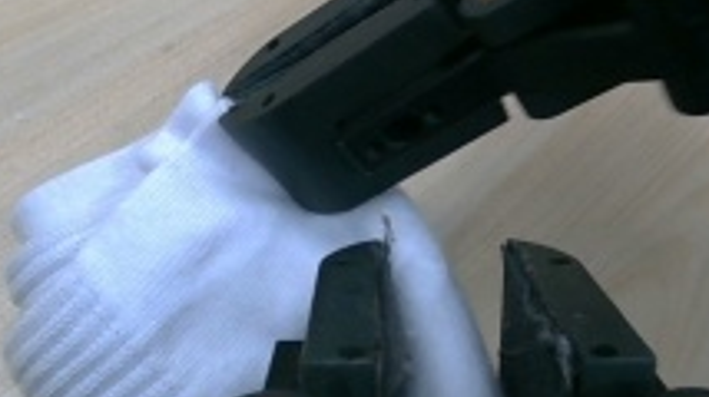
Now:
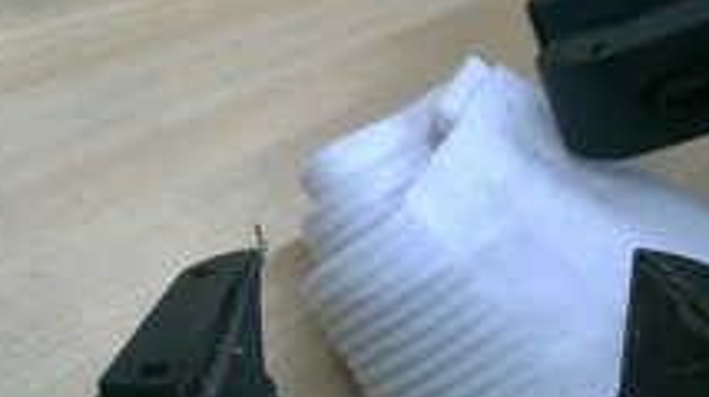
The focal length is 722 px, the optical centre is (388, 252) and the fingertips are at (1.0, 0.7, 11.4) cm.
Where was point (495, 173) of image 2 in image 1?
[199, 220]
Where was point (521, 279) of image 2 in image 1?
[220, 344]
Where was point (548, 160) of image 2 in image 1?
[274, 208]
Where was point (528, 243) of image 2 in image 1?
[234, 302]
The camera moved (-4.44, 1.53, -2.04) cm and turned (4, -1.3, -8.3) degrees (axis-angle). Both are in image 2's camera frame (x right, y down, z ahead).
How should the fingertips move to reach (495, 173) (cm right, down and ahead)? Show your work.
Same point in image 1: (199, 220)
Lens distortion: small
With the camera's turn undone = (199, 220) rotated by (-4, 1.3, 8.3) degrees = (220, 245)
Parallax in x = 220 - 495 = -275 px
Pixels from centre = 220 - 388 = -168 px
Depth = (focal length * move right - pixels from centre * move ahead) / parallax = (722 * (-4.44) - (-168) * (-2.04)) / (-275) = (-3205.68 - 342.72) / (-275) = -3548.4 / (-275) = 12.9 cm
Right of the camera = (x - centre x) * depth / focal length = (495 - 388) * 12.9 / 722 = 1.9 cm
Down from the camera = (y - centre y) * depth / focal length = (173 - 252) * 12.9 / 722 = -1.4 cm
Offset = (right, down, depth) - fingertips = (1.9, -1.4, 12.9) - (1.0, 0.7, 11.4) = (0.9, -2.1, 1.5) cm
Is that point where the fingertips would close? no
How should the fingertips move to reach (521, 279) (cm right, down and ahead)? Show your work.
Same point in image 1: (220, 344)
Lens distortion: small
With the camera's turn undone = (220, 344) rotated by (-4, 1.3, 8.3) degrees = (220, 371)
Parallax in x = 220 - 521 = -301 px
Pixels from centre = 220 - 388 = -168 px
Depth = (focal length * move right - pixels from centre * move ahead) / parallax = (722 * (-4.44) - (-168) * (-2.04)) / (-301) = (-3205.68 - 342.72) / (-301) = -3548.4 / (-301) = 11.8 cm
Right of the camera = (x - centre x) * depth / focal length = (521 - 388) * 11.8 / 722 = 2.2 cm
Down from the camera = (y - centre y) * depth / focal length = (279 - 252) * 11.8 / 722 = 0.4 cm
Offset = (right, down, depth) - fingertips = (2.2, 0.4, 11.8) - (1.0, 0.7, 11.4) = (1.2, -0.3, 0.4) cm
Is that point where the fingertips would close? maybe
